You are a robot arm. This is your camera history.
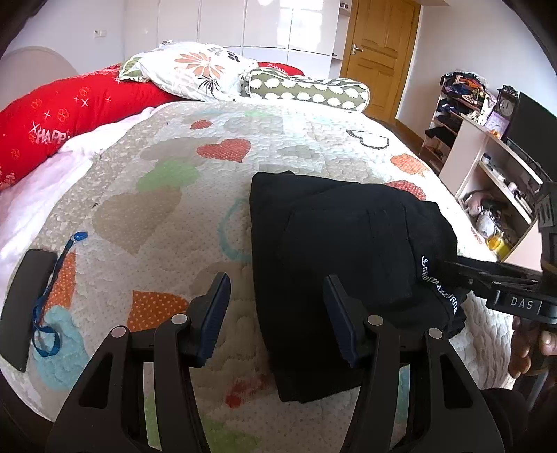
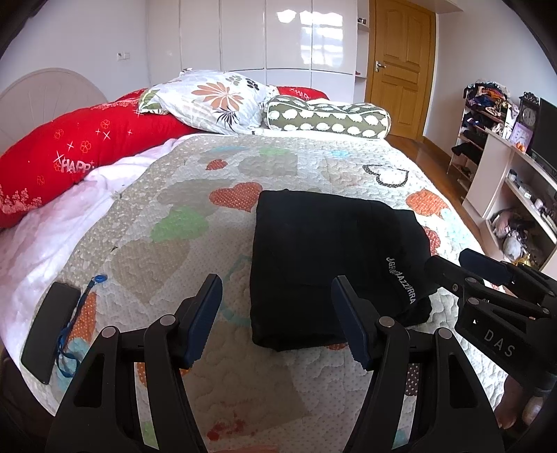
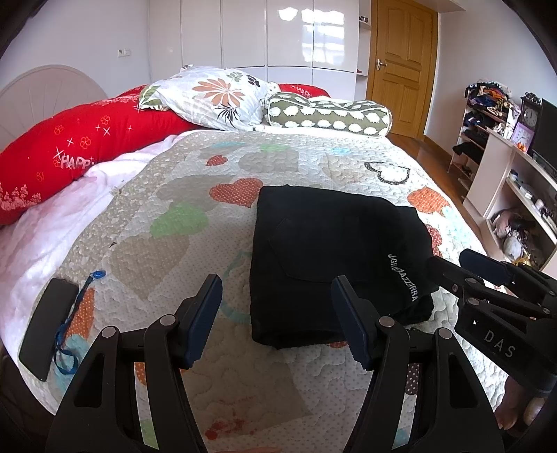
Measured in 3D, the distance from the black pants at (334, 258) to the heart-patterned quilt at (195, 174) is 32.9 cm.
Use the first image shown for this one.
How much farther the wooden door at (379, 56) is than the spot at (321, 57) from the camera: 33.9 cm.
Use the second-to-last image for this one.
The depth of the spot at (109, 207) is 34.3 cm.
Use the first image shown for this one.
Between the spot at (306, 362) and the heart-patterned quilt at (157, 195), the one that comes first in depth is the spot at (306, 362).
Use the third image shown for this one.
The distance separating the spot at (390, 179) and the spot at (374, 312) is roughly 38.6 cm.
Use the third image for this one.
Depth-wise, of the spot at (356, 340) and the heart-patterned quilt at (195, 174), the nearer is the spot at (356, 340).
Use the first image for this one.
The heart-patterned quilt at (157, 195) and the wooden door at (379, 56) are 316.0 cm apart.
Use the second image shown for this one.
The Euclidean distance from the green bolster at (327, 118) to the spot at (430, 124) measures 277.3 cm.
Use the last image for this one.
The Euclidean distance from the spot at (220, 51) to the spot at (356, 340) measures 232.1 cm.
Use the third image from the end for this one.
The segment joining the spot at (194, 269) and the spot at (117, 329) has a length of 11.5 cm.
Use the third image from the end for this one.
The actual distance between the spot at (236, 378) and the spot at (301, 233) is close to 11.8 cm.
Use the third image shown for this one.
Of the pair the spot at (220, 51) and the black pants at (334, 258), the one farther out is the spot at (220, 51).
